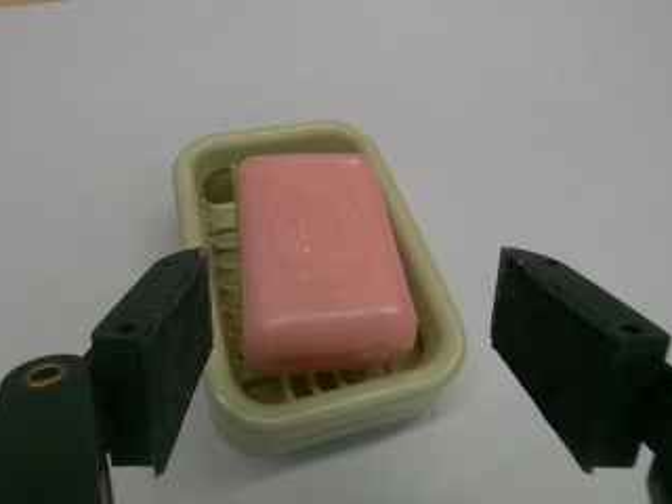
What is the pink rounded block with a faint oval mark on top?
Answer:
A bar of soap
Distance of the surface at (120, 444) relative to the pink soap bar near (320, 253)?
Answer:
The 3D distance between the pink soap bar near (320, 253) and the surface at (120, 444) comes to 3.5 in.
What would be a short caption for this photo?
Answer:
Robot gripper over a soap dish
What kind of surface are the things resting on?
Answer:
A plain, pale, flat surface
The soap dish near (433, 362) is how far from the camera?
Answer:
Seen from the camera, the soap dish near (433, 362) lies at a depth of 5.7 in.
